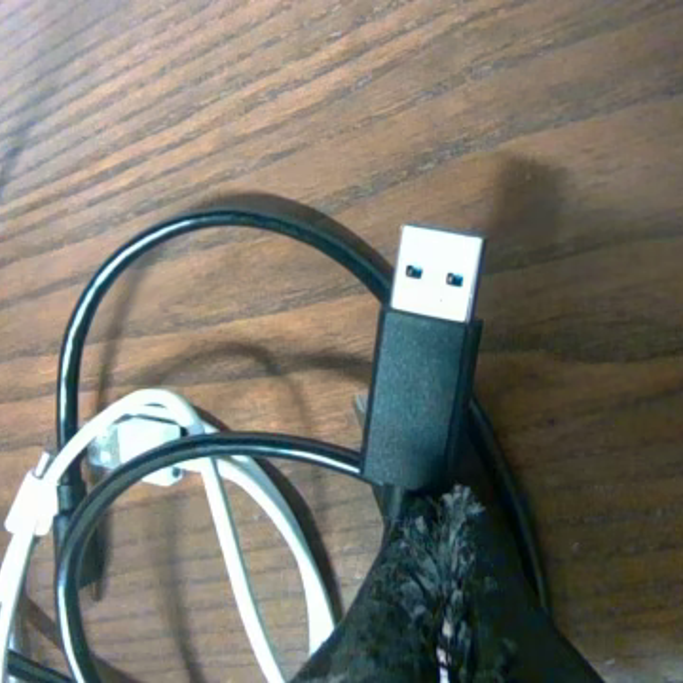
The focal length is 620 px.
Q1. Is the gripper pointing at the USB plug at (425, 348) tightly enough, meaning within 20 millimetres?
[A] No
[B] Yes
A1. [A] No

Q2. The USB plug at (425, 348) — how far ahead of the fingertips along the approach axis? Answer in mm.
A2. 6 millimetres

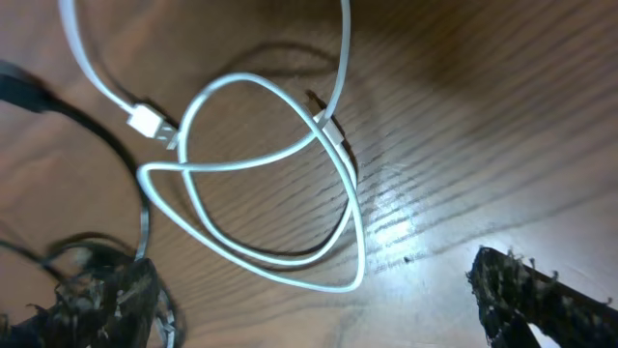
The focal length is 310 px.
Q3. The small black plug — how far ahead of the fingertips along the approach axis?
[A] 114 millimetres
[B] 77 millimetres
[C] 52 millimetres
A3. [A] 114 millimetres

